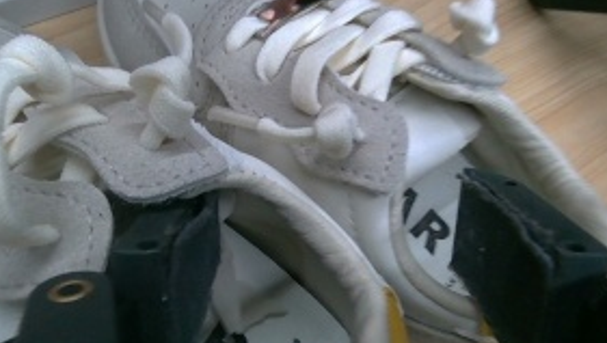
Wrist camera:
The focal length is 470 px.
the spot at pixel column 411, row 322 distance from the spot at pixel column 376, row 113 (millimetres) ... 47
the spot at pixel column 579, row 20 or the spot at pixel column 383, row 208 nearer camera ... spot at pixel column 383, row 208
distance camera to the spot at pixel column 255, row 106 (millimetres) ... 104
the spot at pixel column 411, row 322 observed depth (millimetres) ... 103
